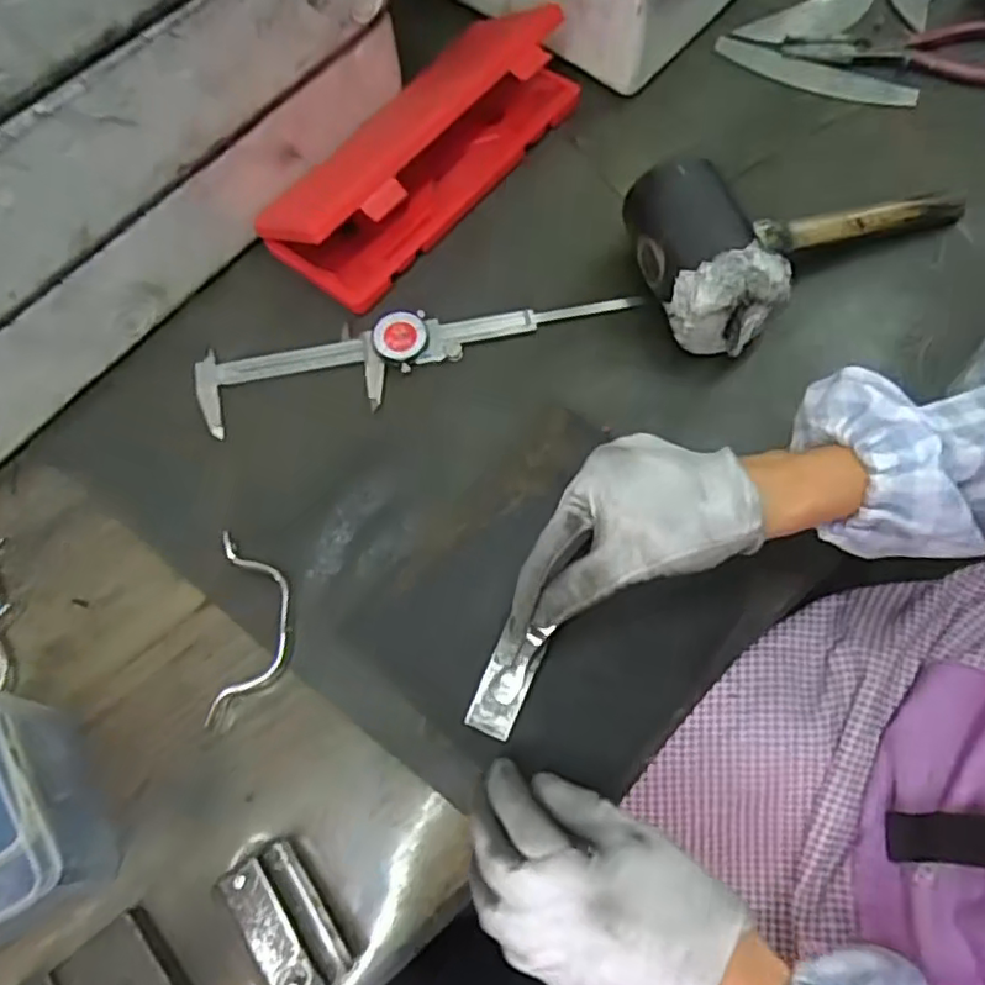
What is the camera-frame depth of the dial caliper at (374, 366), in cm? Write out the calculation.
Edge pixels: (194, 391), (642, 303)
True span across the view ≈ 31.0 cm
Apparent span = √((642 - 194)² + (391 - 303)²) = 457 px
Focal length ≈ 770 px
Depth = focal length × true span / apparent span = 770 × 31.0 / 457 = 52.2 cm
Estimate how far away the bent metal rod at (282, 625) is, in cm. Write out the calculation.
Edge pixels: (228, 531), (211, 730)
True span across the view ≈ 11.7 cm
Apparent span = √((228 - 211)² + (730 - 531)²) = 200 px
Depth = focal length × true span / apparent span = 770 × 11.7 / 200 = 45.0 cm
